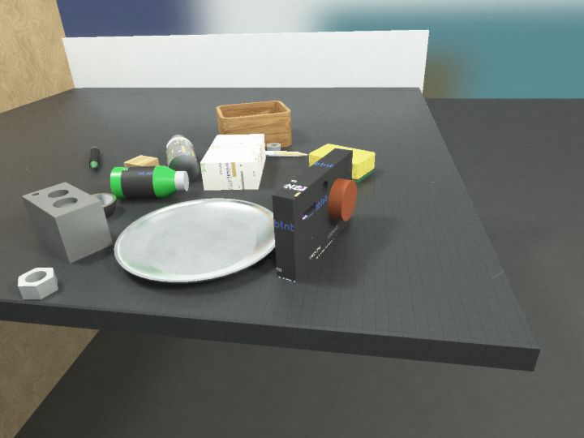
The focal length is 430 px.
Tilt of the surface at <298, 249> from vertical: 0°
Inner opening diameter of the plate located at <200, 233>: 18.8 centimetres
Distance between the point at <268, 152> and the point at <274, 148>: 1.9 centimetres
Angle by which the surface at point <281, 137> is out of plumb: 0°
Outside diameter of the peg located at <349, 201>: 4.8 centimetres
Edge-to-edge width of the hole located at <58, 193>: 2.3 centimetres
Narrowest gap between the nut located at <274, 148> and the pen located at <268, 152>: 0.5 centimetres
